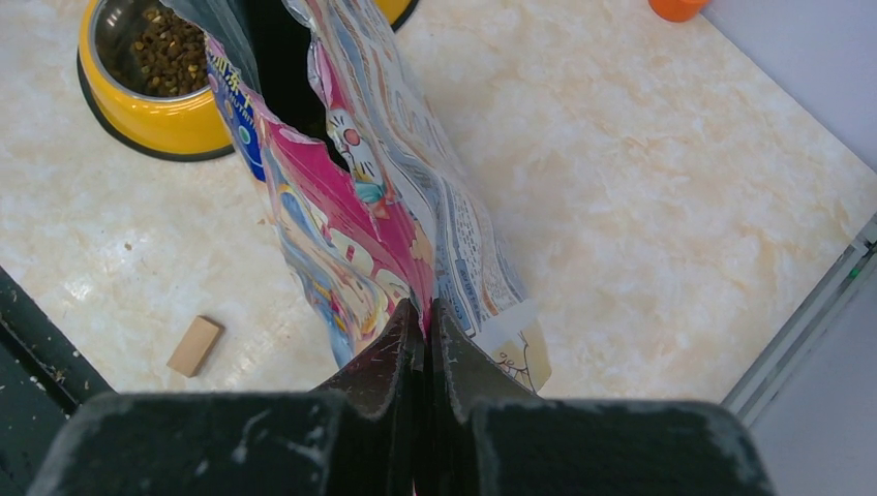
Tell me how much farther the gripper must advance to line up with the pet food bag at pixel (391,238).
Approximately 0.5 centimeters.
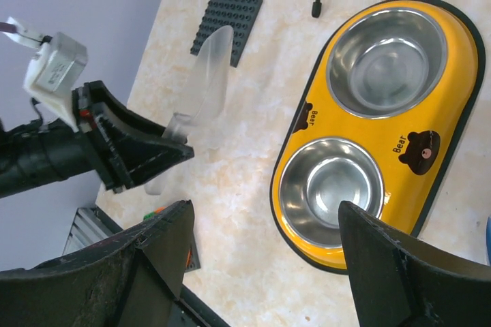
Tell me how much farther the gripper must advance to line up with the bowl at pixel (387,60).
Approximately 27.5 centimeters.
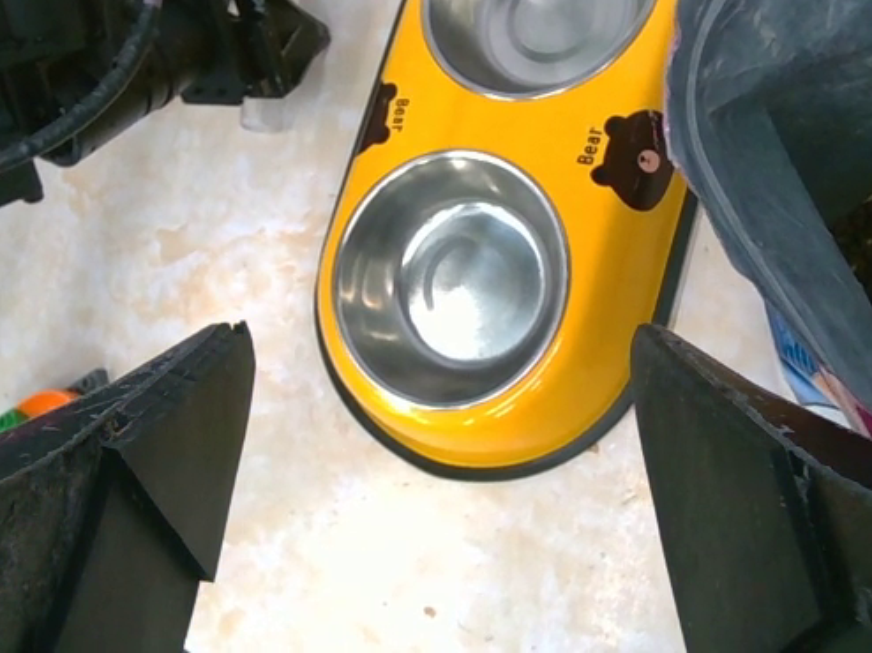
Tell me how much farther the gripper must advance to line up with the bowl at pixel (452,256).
Approximately 19.9 centimeters.
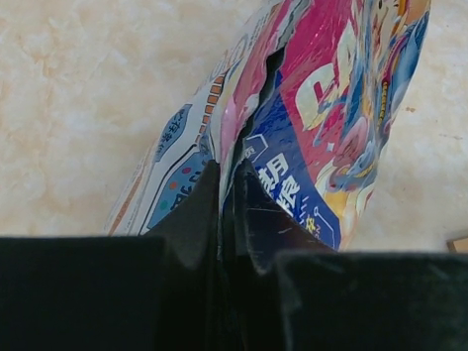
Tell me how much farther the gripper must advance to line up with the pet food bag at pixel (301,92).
Approximately 2.1 centimeters.
